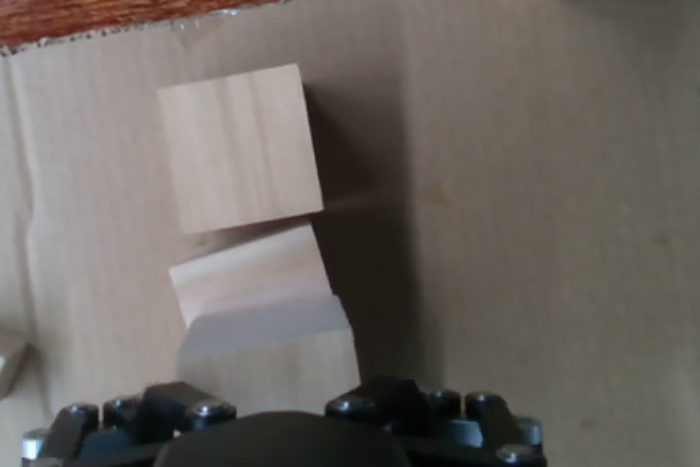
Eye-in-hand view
the block @ [235, 124] physical width:
0.06 meters.
camera proximity the block @ [235, 124] vs the plain pale wooden cube @ [268, 355]:
The plain pale wooden cube.
line length the block @ [235, 124] to the plain pale wooden cube @ [268, 355]:
0.10 meters.
